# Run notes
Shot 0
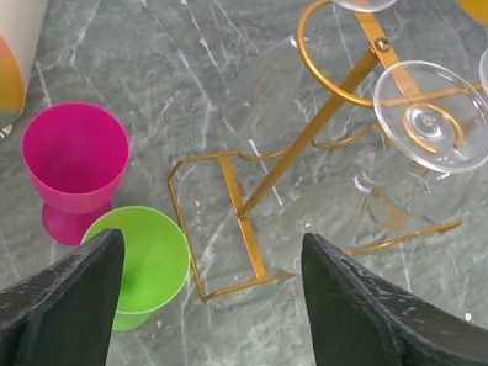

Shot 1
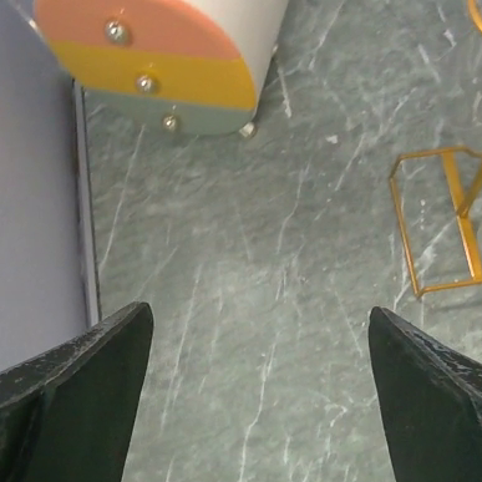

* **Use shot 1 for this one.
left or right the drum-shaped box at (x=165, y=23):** Left
